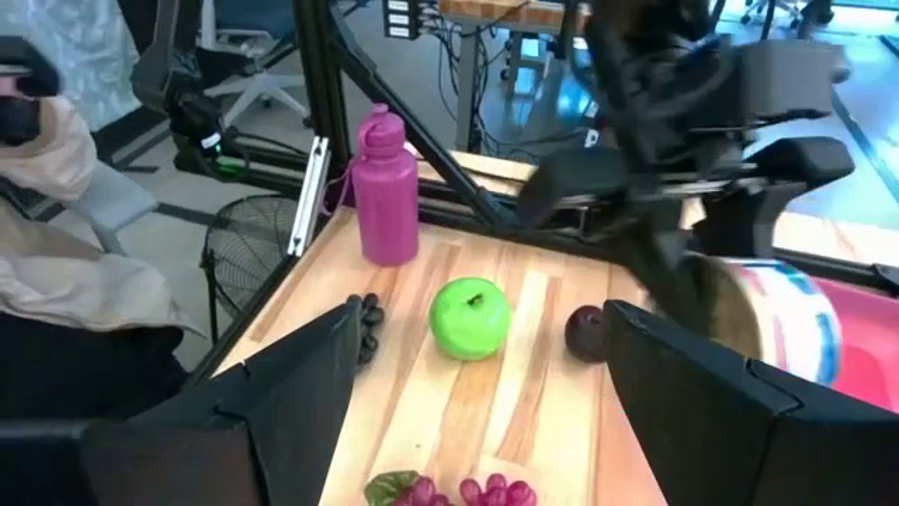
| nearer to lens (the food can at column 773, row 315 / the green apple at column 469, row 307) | The food can |
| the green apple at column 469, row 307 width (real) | 7.7 centimetres |
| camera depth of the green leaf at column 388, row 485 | 34.4 centimetres |
